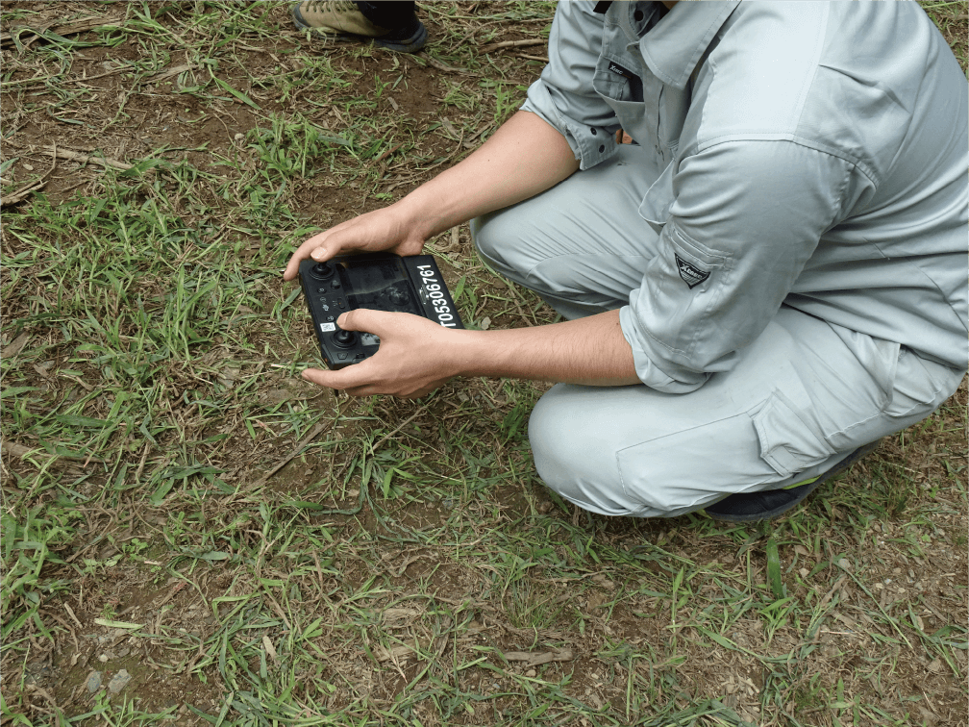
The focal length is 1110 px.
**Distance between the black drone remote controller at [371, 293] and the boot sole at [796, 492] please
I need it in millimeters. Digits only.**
559

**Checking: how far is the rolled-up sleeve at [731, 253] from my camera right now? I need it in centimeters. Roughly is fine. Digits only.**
104

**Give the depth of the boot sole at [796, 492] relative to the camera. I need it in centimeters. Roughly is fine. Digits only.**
133

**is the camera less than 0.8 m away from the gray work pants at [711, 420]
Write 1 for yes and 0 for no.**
0

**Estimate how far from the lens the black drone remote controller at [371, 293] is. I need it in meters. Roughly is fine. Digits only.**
1.31

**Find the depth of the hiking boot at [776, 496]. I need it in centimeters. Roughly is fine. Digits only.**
133

